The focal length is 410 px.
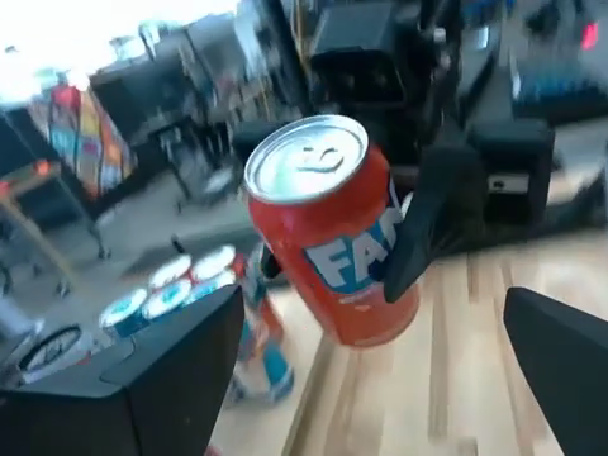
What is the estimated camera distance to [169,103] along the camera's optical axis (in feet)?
13.25

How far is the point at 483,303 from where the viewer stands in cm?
47.2

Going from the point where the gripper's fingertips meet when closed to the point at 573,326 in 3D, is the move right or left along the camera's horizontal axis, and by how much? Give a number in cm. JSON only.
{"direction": "right", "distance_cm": 3.4}

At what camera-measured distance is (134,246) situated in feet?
13.73

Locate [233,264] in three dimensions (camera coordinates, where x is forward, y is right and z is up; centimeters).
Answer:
(45.0, -7.5, -3.9)

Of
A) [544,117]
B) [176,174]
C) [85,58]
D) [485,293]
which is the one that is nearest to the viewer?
[485,293]

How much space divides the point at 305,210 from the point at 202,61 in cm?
547.9

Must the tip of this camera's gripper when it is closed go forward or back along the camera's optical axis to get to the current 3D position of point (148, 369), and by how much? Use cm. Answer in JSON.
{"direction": "back", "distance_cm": 4.3}

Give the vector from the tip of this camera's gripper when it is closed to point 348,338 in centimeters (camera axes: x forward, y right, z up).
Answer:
(10.9, 0.5, -3.9)

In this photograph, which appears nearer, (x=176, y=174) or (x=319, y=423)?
(x=319, y=423)

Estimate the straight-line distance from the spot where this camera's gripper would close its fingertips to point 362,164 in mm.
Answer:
66

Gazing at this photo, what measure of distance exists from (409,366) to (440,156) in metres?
0.31

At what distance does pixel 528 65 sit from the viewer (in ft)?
2.96

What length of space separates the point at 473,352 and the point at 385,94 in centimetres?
31.5

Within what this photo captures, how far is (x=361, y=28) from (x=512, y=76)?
83.7 centimetres

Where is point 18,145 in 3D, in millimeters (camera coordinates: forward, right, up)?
(4699, -3091, 900)

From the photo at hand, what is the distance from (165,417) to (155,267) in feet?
11.85

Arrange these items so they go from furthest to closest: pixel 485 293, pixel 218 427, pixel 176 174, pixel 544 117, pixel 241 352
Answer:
pixel 176 174, pixel 544 117, pixel 485 293, pixel 218 427, pixel 241 352

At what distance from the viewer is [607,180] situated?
1.191 ft

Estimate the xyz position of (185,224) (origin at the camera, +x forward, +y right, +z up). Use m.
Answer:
(4.091, -1.139, 0.029)

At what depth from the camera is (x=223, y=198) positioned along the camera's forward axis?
432.7cm

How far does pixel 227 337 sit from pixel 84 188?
5.99m

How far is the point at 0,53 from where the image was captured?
4.67 m

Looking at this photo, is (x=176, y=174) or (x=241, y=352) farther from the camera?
(x=176, y=174)

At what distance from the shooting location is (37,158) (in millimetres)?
4835

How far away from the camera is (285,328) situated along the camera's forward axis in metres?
0.52

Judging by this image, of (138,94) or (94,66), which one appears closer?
(138,94)
